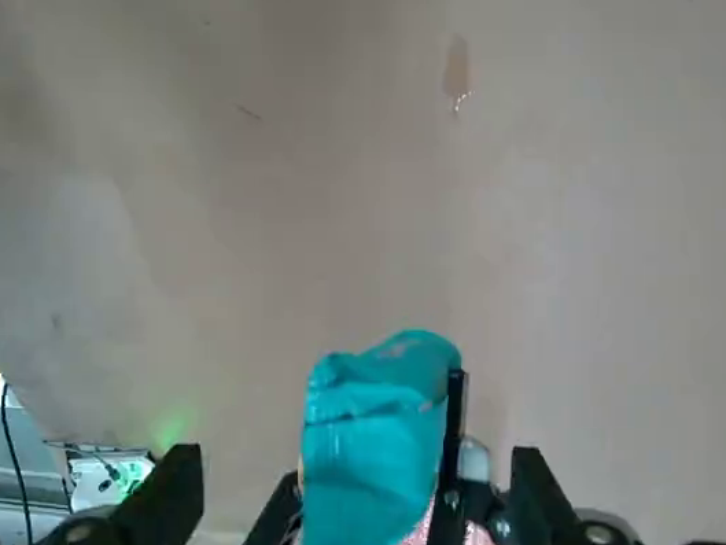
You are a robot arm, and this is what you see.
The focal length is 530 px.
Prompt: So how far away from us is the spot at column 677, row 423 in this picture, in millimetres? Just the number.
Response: 669

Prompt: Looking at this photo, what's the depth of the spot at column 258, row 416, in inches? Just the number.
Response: 31.6

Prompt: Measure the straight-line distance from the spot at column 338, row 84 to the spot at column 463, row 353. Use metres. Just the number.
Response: 0.355

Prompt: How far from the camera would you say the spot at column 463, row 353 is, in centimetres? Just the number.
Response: 66.6

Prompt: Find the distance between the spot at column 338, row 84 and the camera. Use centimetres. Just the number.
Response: 50.7

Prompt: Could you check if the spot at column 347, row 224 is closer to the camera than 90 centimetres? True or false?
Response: true

